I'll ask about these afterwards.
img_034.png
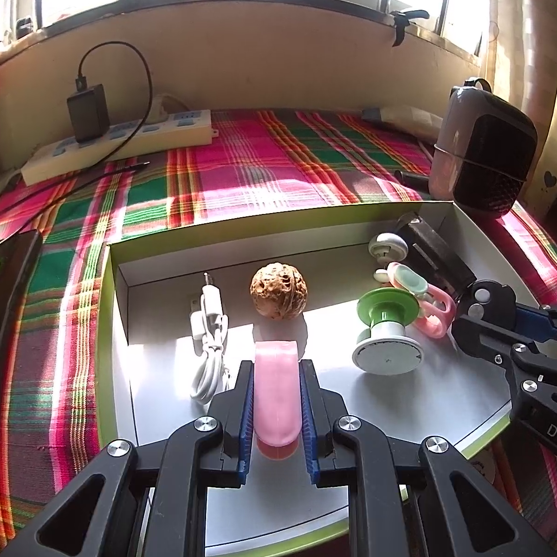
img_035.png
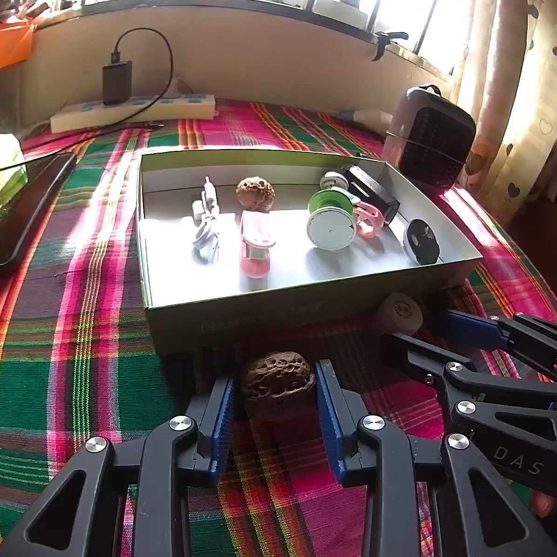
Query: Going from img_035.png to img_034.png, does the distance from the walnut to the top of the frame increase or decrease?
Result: decrease
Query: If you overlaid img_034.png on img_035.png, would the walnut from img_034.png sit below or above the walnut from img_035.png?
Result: above
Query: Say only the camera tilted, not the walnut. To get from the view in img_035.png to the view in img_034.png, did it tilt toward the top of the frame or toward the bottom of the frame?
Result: toward the bottom of the frame
